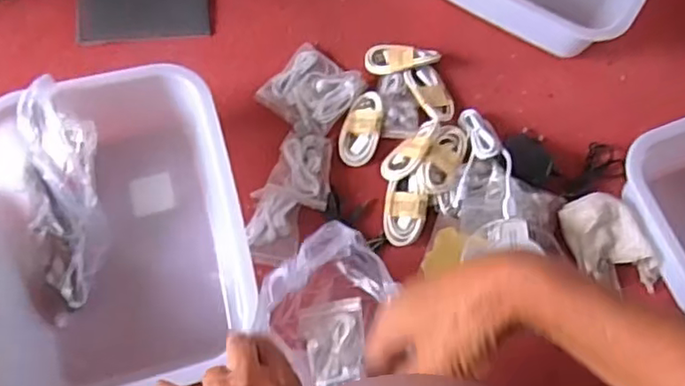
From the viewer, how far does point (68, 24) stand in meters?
0.67

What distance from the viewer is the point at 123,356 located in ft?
1.76

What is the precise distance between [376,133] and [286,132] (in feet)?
0.31

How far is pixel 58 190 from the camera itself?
54.0 centimetres

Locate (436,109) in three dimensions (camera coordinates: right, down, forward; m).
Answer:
(0.099, -0.088, 0.643)

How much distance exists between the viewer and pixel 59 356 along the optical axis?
0.53 m

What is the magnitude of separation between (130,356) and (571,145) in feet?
1.58

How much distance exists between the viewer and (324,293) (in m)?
0.56

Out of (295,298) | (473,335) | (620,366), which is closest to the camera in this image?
(620,366)

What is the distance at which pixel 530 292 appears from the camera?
0.30m

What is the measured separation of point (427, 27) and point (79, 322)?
0.47 metres

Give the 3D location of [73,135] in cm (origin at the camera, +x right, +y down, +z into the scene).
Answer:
(-24.7, -5.3, 56.3)

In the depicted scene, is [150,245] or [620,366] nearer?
[620,366]

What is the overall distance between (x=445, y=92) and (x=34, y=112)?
0.40 metres

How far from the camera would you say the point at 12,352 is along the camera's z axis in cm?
48.9

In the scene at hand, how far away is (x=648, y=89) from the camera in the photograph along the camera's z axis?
68.4 centimetres

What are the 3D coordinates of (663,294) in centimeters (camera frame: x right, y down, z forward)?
(31.1, 9.8, 59.4)

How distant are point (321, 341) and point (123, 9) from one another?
428 mm

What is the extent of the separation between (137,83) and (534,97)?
415 mm

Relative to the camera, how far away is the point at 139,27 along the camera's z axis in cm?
67.8

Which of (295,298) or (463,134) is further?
(463,134)

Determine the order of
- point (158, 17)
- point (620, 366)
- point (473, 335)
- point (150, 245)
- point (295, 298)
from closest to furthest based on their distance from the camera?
point (620, 366) → point (473, 335) → point (295, 298) → point (150, 245) → point (158, 17)
